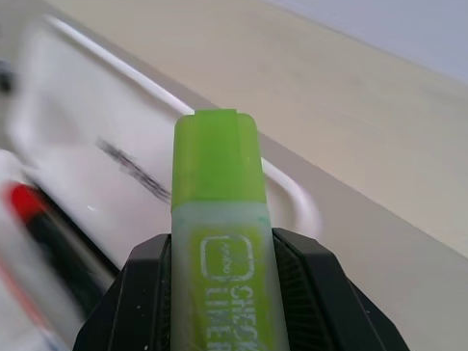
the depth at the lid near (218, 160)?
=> Roughly 0.101 m.
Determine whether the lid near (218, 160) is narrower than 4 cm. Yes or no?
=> yes
